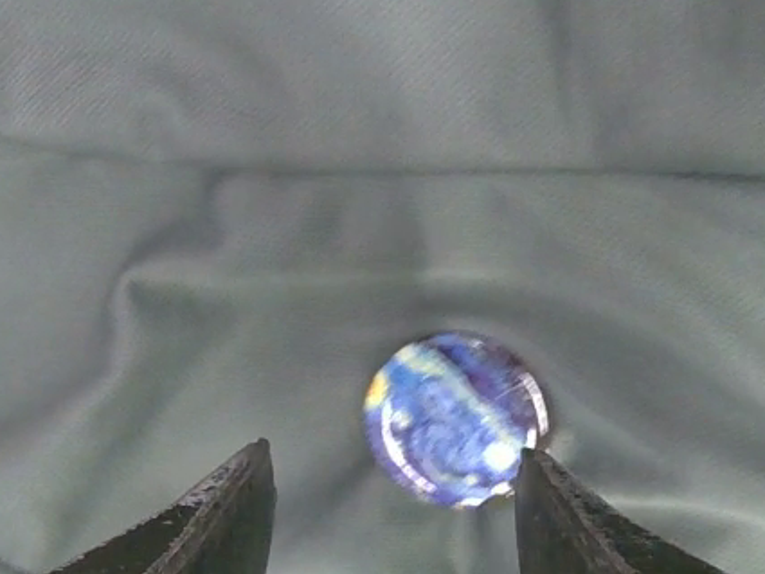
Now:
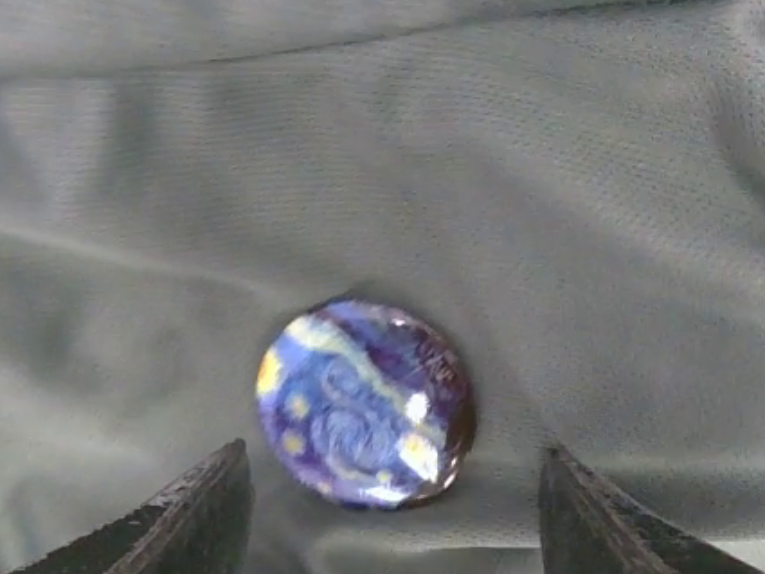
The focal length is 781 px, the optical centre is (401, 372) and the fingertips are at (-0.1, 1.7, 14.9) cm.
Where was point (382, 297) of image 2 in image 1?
[484, 333]
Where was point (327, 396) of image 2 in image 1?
[427, 411]
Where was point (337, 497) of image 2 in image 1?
[430, 496]
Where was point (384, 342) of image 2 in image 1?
[480, 368]
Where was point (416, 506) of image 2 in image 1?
[495, 505]
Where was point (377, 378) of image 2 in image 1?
[472, 398]
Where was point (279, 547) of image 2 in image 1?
[375, 542]
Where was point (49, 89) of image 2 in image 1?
[264, 182]
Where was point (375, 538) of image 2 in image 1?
[463, 534]
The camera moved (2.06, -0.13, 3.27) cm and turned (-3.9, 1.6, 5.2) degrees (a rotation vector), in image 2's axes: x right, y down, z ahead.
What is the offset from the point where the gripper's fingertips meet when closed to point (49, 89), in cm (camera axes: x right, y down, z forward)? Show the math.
In image 1: (264, 182)
Lens distortion: small
With the camera's turn undone = (264, 182) rotated by (3.9, -1.6, -5.2) degrees = (219, 138)
Parallax in x = 219 - 49 = 170 px
Pixels from centre = 219 - 401 = -182 px
Depth = (focal length * move right - pixels from centre * move ahead) / parallax = (781 * 2.06 - (-182) * 3.27) / 170 = (1608.86 - (-595.14)) / 170 = 2204 / 170 = 13.0 cm
Right of the camera = (x - centre x) * depth / focal length = (49 - 401) * 13.0 / 781 = -5.9 cm
Down from the camera = (y - centre y) * depth / focal length = (89 - 372) * 13.0 / 781 = -4.7 cm
From the fingertips = (right, down, depth) - fingertips = (-5.9, -4.7, 13.0) - (-0.1, 1.7, 14.9) = (-5.8, -6.4, -1.9) cm
Between the fingers? no
